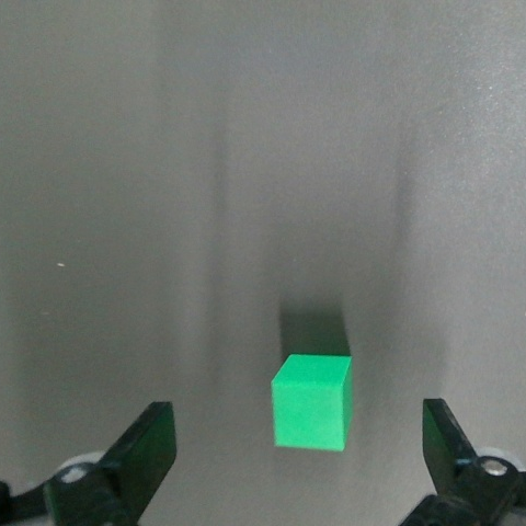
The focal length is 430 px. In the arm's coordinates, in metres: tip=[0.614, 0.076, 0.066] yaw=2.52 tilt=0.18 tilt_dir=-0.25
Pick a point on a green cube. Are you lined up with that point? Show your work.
Green cube: pixel (313, 402)
Going straight down, the gripper lands at: (316, 390)
Error right in the picture: about -0.001 m
Error up in the picture: about -0.006 m
Picture right, in the arm's axes = (cos(yaw), sin(yaw)) = (cos(2.52), sin(2.52)) = (-0.813, 0.582)
Picture up, in the arm's axes = (-sin(yaw), cos(yaw)) = (-0.582, -0.813)
Move = error right * picture right + error up * picture up = -0.001 * (-0.813, 0.582) + (-0.006) * (-0.582, -0.813) = (0.004, 0.004) m
Target = tip + move = (0.614, 0.076) + (0.004, 0.004) = (0.618, 0.080) m
Length of the move = sqrt(0.004^2 + 0.004^2) = 0.006 m
Lined up (within 0.02 m)? 0.006 < 0.02, so yes
